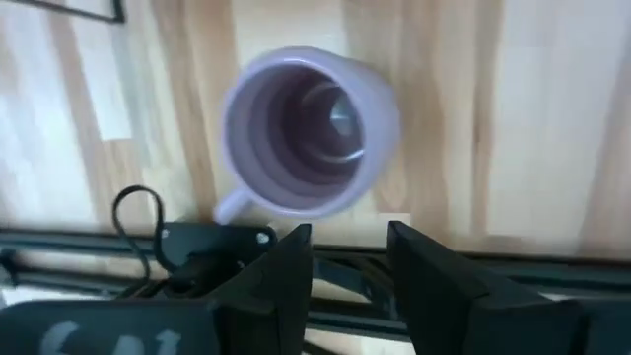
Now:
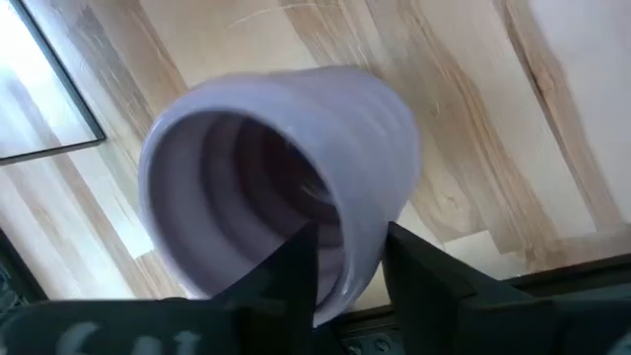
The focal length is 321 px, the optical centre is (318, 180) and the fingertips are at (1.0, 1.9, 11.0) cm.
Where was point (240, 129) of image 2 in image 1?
[289, 86]
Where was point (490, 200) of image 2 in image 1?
[419, 195]
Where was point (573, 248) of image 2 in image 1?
[454, 239]
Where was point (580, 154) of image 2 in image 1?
[481, 185]
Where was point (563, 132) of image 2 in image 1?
[479, 169]
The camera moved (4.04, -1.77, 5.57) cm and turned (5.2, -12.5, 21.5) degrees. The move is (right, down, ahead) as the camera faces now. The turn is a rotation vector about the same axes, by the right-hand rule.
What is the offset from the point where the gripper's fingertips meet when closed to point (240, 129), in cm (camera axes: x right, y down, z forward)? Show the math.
Same point in image 1: (289, 86)
Lens distortion: small
Corrected for the turn = (289, 86) rotated by (-5.2, 12.5, -21.5) degrees = (331, 121)
Shift in x = 331 - 240 = 91 px
Pixels from centre = 331 - 318 = 13 px
Depth = (focal length * move right - pixels from centre * move ahead) / shift = (321 * 4.04 - 13 * 5.57) / 91 = (1296.84 - 72.41) / 91 = 1224.43 / 91 = 13.5 cm
Right of the camera = (x - centre x) * depth / focal length = (240 - 318) * 13.5 / 321 = -3.3 cm
Down from the camera = (y - centre y) * depth / focal length = (129 - 180) * 13.5 / 321 = -2.1 cm
From the fingertips = (right, down, depth) - fingertips = (-3.3, -2.1, 13.5) - (1.0, 1.9, 11.0) = (-4.3, -4.0, 2.5) cm
Between the fingers? no
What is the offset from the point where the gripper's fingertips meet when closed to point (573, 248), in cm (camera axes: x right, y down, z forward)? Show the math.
Same point in image 1: (454, 239)
Lens distortion: small
Corrected for the turn = (454, 239) rotated by (-5.2, 12.5, -21.5) degrees = (569, 202)
Shift in y = 202 - 248 = -46 px
Pixels from centre = 202 - 180 = 22 px
Depth = (focal length * move down - pixels from centre * move ahead) / shift = (321 * (-1.77) - 22 * 5.57) / (-46) = (-568.17 - 122.54) / (-46) = -690.71 / (-46) = 15.0 cm
Right of the camera ≈ 12.1 cm
Down from the camera ≈ 3.2 cm
From the fingertips = (right, down, depth) - fingertips = (12.1, 3.2, 15.0) - (1.0, 1.9, 11.0) = (11.1, 1.3, 4.0) cm
Between the fingers? no
